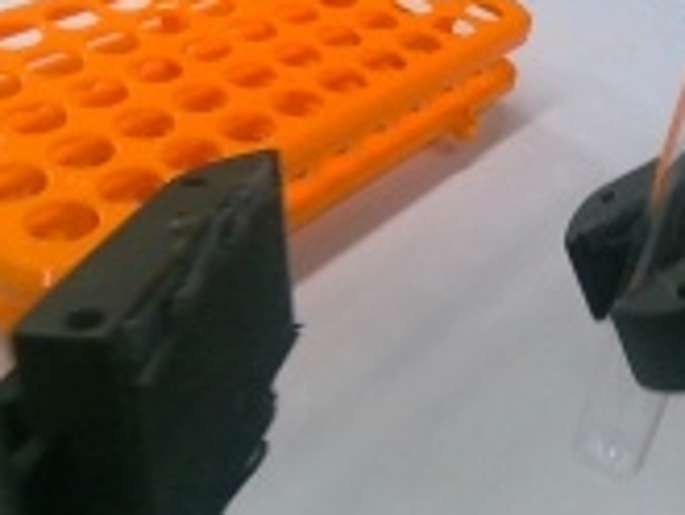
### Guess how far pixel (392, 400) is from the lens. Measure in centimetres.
28.7 centimetres

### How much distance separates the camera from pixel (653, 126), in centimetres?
41.3 centimetres

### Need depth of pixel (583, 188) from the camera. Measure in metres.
0.373 metres

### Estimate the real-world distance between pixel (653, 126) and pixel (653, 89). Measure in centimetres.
3.6 centimetres

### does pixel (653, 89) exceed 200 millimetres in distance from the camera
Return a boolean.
True

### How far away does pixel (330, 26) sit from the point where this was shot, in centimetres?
35.7 centimetres

